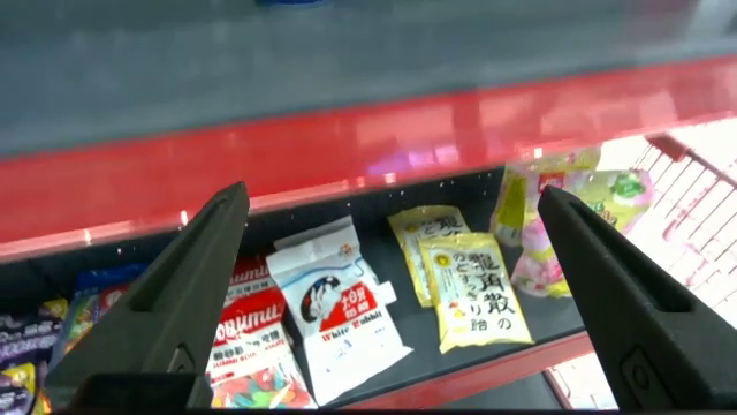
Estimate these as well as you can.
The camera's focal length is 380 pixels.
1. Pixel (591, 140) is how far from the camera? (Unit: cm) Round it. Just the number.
22
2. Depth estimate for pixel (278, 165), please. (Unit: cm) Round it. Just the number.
18
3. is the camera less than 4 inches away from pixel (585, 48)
no
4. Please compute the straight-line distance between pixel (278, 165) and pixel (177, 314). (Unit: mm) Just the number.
109
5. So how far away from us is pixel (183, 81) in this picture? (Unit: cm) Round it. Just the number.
20
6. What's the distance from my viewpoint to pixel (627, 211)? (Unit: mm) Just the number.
501
